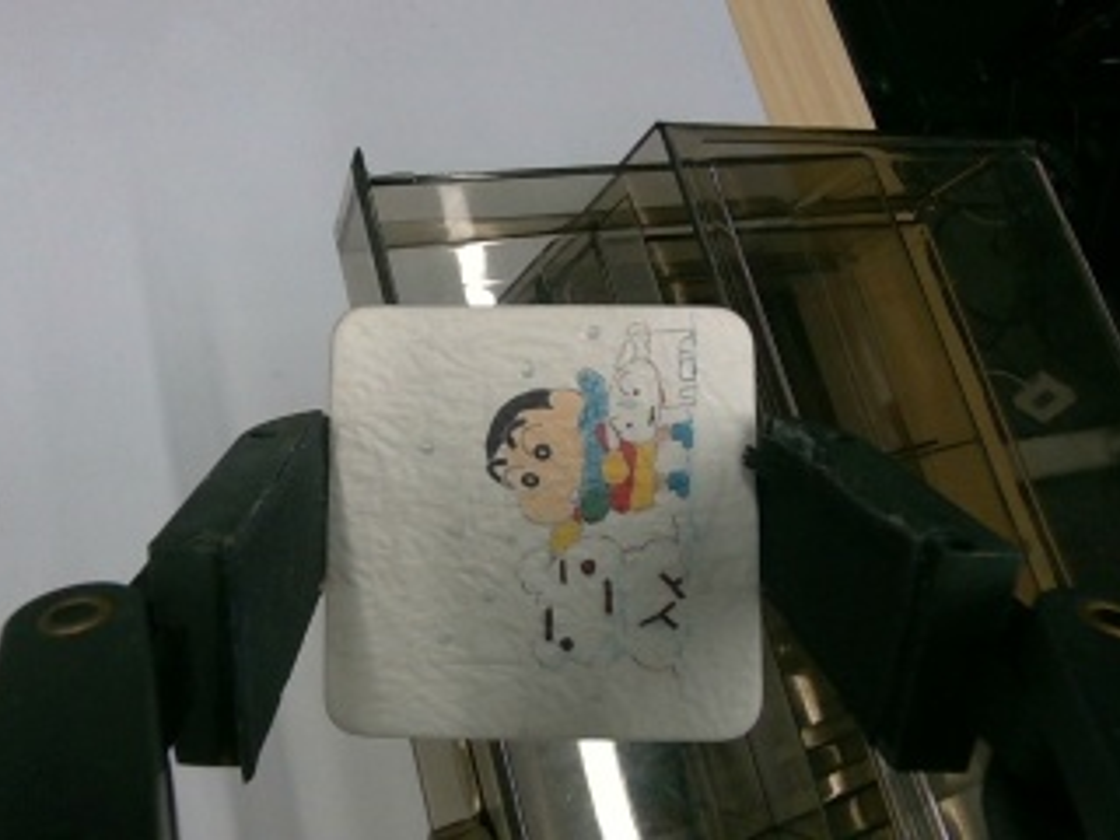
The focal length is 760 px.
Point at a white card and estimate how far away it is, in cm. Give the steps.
Location: (544, 523)
Opposite edges: (544, 309), (544, 736)
Apparent span = 736 - 309 = 427 px
Actual span ~ 5.2 cm
Depth = focal length * actual span / apparent span = 760 * 5.2 / 427 = 9.3 cm
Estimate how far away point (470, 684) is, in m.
0.093
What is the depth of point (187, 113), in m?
0.241
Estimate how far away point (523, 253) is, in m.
0.177
